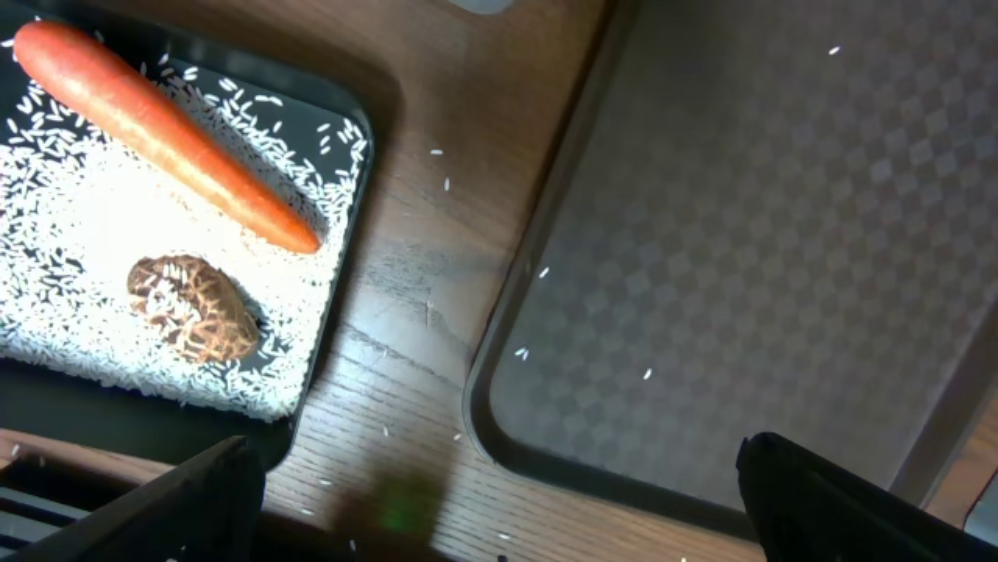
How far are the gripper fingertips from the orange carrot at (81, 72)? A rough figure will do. about 9 inches
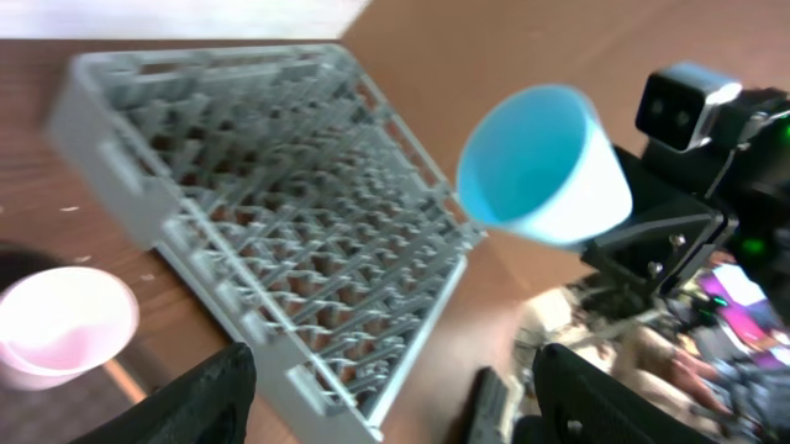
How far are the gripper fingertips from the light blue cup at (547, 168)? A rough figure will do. about 6 inches
